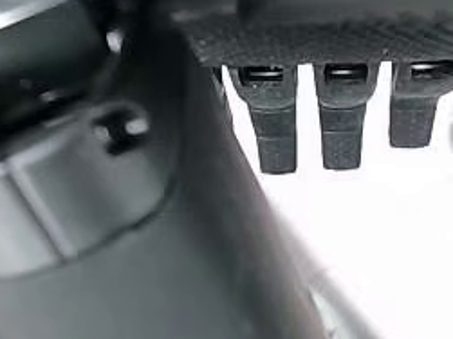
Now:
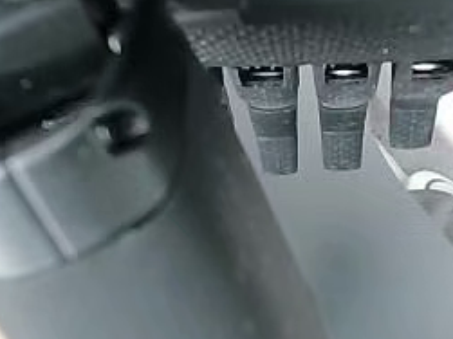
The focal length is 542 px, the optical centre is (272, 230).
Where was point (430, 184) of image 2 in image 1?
hidden
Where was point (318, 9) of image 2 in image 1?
on the gripper
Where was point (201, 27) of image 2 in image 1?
on the gripper
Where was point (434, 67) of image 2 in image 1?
on the gripper
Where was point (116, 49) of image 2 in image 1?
on the gripper
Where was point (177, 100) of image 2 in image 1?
on the gripper
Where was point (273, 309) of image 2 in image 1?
on the gripper
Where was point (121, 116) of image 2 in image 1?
on the gripper
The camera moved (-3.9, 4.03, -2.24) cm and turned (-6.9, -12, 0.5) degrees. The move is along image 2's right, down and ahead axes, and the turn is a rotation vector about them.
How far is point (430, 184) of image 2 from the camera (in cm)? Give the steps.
Same point in image 1: hidden, so can't triangulate
Depth ≈ 57.7 cm
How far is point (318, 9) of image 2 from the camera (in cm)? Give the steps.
Same point in image 1: it moves with the camera, so can't triangulate
Depth ≈ 6.6 cm
